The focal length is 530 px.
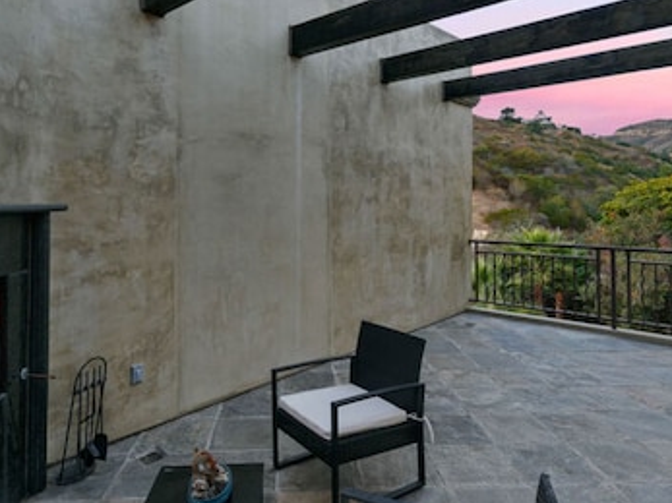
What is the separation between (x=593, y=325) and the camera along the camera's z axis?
19.4ft

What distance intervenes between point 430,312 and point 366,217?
1.70m

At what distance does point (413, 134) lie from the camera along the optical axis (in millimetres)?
6070

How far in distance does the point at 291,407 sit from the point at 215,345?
1.36 meters

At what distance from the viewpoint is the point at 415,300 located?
6278mm

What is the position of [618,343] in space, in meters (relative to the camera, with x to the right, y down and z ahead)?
(3.00, 0.96, 5.38)

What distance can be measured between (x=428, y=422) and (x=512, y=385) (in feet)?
3.37

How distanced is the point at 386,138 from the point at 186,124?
98.1 inches

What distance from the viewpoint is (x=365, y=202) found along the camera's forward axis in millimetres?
5520

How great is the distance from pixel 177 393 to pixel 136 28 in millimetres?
2504

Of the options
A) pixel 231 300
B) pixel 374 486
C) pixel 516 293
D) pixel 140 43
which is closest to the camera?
pixel 374 486

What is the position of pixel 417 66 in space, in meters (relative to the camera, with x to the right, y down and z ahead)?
(0.85, -1.92, 5.19)

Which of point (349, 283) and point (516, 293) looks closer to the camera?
point (349, 283)

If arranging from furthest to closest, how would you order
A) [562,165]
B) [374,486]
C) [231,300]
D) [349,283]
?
[562,165]
[349,283]
[231,300]
[374,486]

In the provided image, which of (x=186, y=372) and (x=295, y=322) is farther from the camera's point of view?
(x=295, y=322)

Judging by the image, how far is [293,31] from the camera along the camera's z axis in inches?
176

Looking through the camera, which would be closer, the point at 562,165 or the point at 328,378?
the point at 328,378

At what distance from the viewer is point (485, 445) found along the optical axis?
3315 mm

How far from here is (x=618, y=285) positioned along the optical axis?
7.88 m

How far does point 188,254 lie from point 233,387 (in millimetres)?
1142

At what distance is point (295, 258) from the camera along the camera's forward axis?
479 cm

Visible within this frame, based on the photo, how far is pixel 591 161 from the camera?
60.0 feet

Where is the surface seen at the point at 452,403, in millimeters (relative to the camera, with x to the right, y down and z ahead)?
(893, 1120, 4017)
